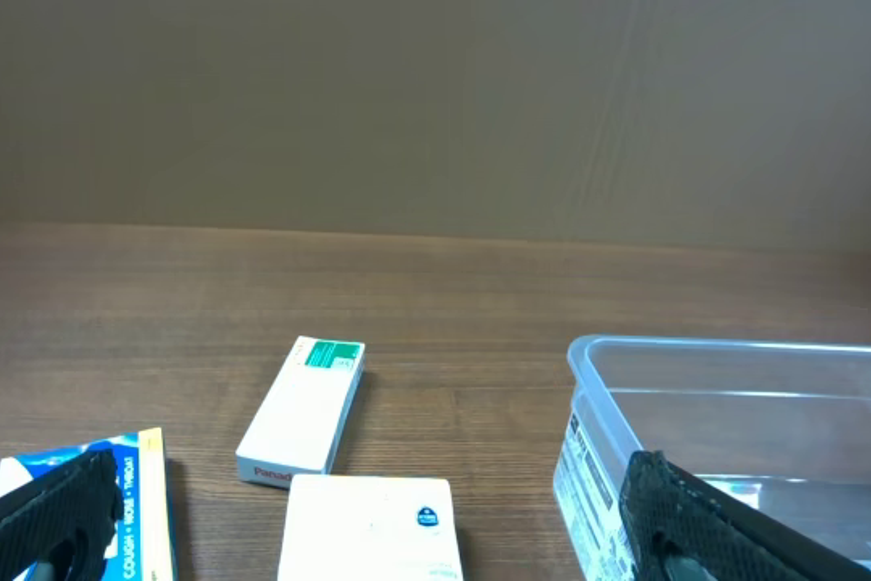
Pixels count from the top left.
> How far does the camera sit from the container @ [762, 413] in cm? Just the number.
29.7
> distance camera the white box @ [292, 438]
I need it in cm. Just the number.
30.0
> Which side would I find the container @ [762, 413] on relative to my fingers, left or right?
right
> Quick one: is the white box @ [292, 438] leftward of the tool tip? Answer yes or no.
yes
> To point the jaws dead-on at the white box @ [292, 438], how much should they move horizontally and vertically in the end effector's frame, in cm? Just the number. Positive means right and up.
(-4.6, -13.5)
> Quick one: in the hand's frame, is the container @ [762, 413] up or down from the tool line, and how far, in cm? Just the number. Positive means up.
-12.1
